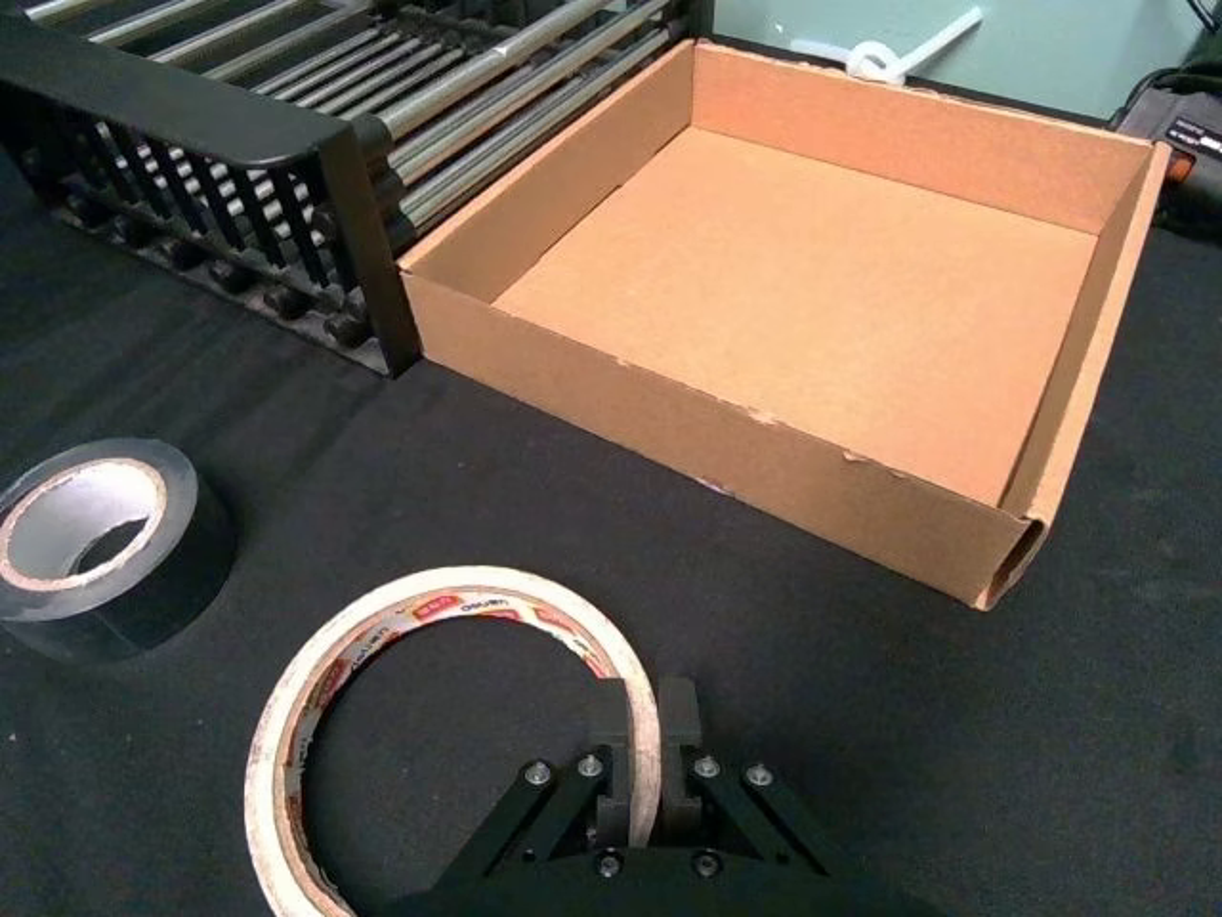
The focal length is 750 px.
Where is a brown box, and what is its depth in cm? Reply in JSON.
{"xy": [833, 295], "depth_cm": 28.2}
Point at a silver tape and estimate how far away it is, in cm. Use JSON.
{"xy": [134, 545], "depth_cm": 19.2}
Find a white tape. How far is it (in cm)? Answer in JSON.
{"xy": [430, 597], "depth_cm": 19.4}
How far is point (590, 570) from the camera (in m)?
0.21
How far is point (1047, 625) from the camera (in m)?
0.19
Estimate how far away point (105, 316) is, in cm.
29.4
